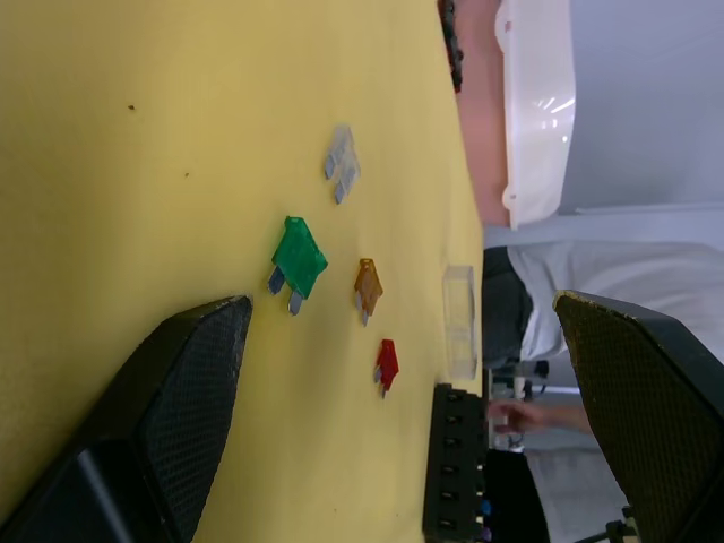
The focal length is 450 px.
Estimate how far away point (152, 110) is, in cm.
7.3
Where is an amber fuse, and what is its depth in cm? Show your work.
Pixel: (367, 285)
Edges: (368, 258), (368, 317)
Size in pixels = 317 - 258 = 59 px
Actual size ≈ 2.3 cm
Depth = focal length · actual size / size in pixels = 450 · 2.3 / 59 = 17.5 cm
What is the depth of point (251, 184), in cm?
10.0
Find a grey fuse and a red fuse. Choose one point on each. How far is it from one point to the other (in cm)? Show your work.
Grey fuse: pixel (342, 162), depth ≈ 14.5 cm
Red fuse: pixel (387, 362), depth ≈ 18.6 cm
Difference in the image plane ≈ 7.6 cm
Depth difference = 18.6 - 14.5 = 4.1 cm
Straight-line distance = √(difference in the image plane² + depth difference²) = √(7.6² + 4.1²) = 8.6 cm
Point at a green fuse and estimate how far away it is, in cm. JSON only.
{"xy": [299, 257], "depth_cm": 11.2}
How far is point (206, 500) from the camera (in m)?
0.07
